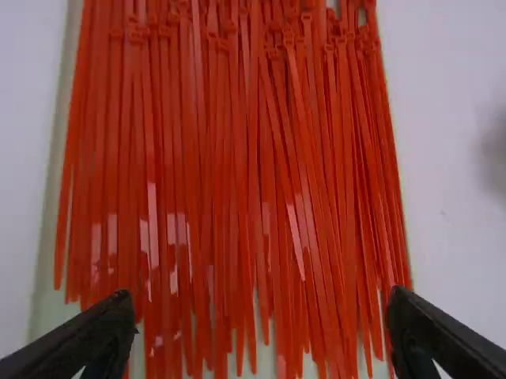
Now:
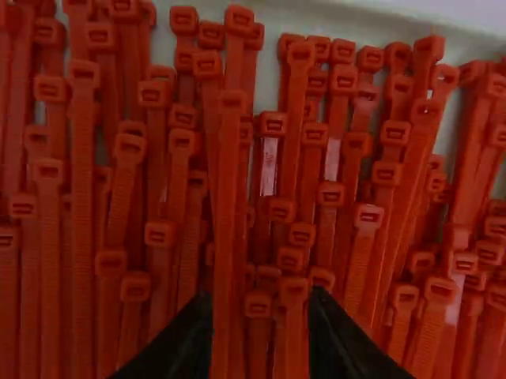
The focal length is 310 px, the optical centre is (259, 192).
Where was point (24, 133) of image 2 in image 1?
out of view
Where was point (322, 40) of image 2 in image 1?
out of view
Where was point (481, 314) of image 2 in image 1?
[366, 60]
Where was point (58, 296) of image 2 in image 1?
[188, 51]
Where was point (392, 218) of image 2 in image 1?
[318, 21]
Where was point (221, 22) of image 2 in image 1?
out of view
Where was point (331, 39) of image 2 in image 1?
out of view
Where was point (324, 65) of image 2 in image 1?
out of view
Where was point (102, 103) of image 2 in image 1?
out of view
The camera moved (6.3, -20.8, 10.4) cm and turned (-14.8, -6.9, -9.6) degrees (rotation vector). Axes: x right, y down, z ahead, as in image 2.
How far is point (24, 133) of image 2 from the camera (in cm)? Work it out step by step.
Same point in image 1: out of view, so can't triangulate
Depth by eye: about 10.0 cm
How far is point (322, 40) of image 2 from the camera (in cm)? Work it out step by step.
Same point in image 1: out of view, so can't triangulate
Depth by eye: about 11.0 cm
